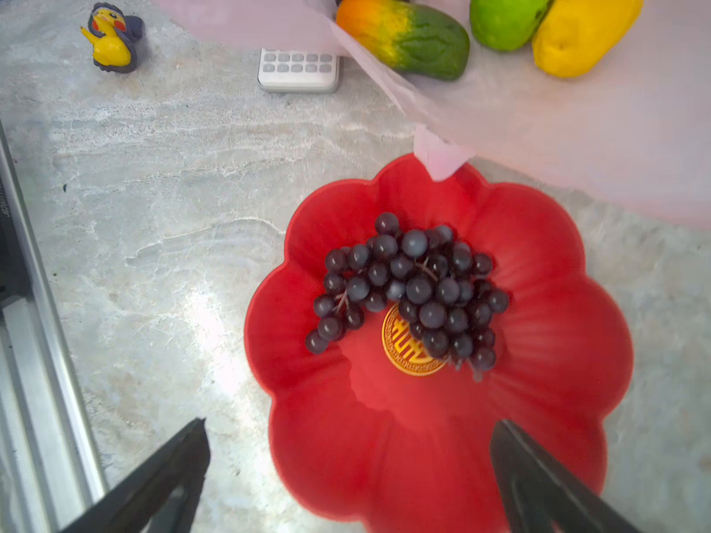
Operator: What vertical jog, in the gripper's frame, puts the fingertips in line with the green fruit at (x=505, y=21)? Use a full sentence.
Robot: From the hand camera's perspective, the green fruit at (x=505, y=21) is offset from the gripper centerline by 151 mm up.
Operator: Distance and direction, both horizontal and vertical, from the gripper's aim to the smaller mango at (x=582, y=28)? Use a full sentence.
Robot: The end effector points straight at the smaller mango at (x=582, y=28) after shifting 196 mm right and 141 mm up.
Operator: Left or right of the claw is the green fruit at (x=505, y=21)? Tell me briefly.
Robot: The green fruit at (x=505, y=21) lies to the gripper's right.
Operator: Before grasping the red plate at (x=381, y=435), does the gripper need to go left?
Robot: No
Operator: What's the z-distance of the red plate from the camera? Use a full sentence.
Robot: The red plate has a depth from the camera of 229 mm.
